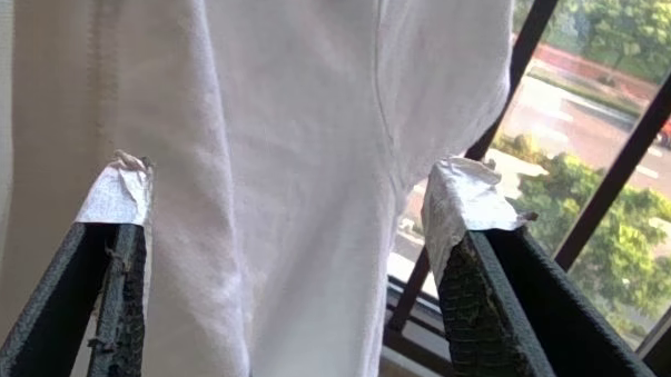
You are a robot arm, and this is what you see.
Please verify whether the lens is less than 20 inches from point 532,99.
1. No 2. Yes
1

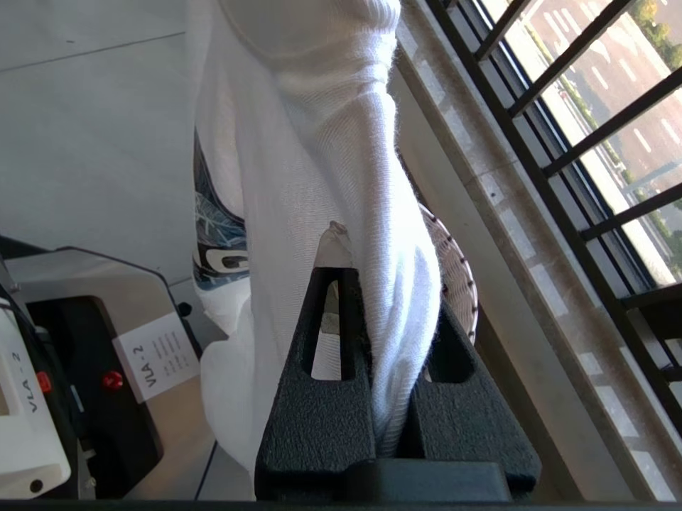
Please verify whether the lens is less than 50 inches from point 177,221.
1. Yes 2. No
1

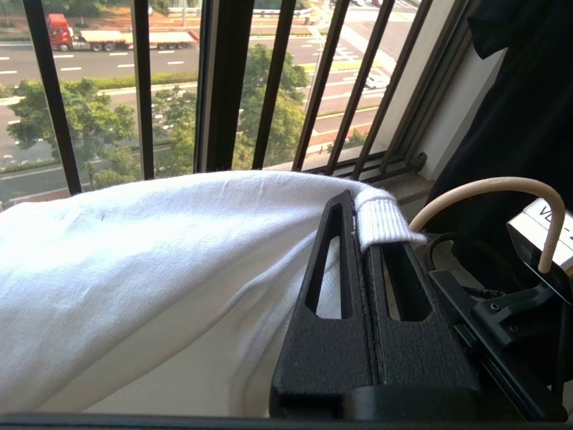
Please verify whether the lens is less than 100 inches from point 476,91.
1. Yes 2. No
1

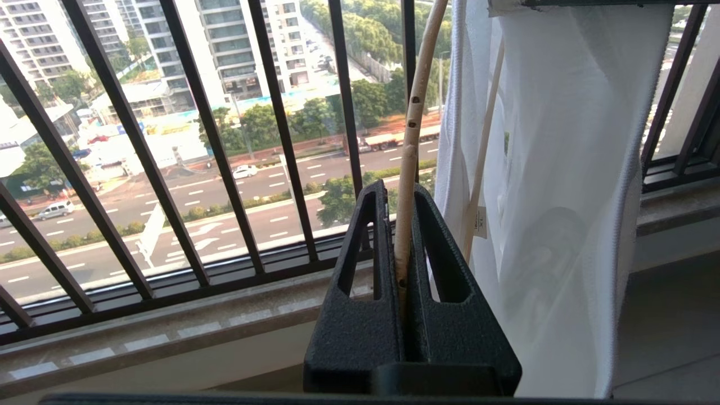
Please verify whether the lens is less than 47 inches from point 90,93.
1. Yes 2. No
1

